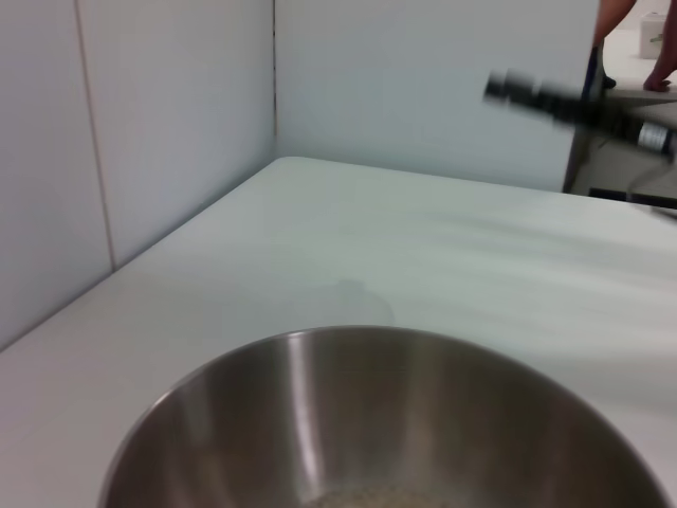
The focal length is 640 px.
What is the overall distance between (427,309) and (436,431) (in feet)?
0.70

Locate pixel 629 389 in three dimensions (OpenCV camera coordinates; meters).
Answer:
(0.209, 0.094, 0.456)

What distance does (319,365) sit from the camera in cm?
34.3

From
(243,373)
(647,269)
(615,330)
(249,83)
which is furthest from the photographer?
(249,83)

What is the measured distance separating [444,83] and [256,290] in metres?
0.40

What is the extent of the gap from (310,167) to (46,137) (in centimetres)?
42.5

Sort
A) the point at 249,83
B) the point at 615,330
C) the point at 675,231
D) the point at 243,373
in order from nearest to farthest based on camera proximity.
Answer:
the point at 243,373, the point at 615,330, the point at 675,231, the point at 249,83

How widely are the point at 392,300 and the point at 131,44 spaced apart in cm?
31.6

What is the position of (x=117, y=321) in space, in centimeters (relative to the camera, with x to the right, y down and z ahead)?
(-17.1, 5.2, 52.0)

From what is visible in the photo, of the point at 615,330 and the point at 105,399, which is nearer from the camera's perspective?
the point at 105,399

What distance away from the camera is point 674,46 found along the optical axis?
61.05 inches

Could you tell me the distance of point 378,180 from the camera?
0.83 m

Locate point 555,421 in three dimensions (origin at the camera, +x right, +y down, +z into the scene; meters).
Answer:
(0.103, 0.076, 0.299)

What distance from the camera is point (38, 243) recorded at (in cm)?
49.8

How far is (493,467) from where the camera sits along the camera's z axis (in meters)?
0.32

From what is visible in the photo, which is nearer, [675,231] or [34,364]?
[34,364]

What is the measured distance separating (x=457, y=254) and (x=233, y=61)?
1.133 feet

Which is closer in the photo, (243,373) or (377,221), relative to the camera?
(243,373)

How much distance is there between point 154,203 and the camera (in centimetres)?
64.2

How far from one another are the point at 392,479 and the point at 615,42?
2141mm

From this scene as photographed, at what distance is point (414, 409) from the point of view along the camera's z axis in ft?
1.13

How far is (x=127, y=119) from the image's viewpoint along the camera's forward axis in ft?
1.88

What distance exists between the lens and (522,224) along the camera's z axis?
0.71 meters
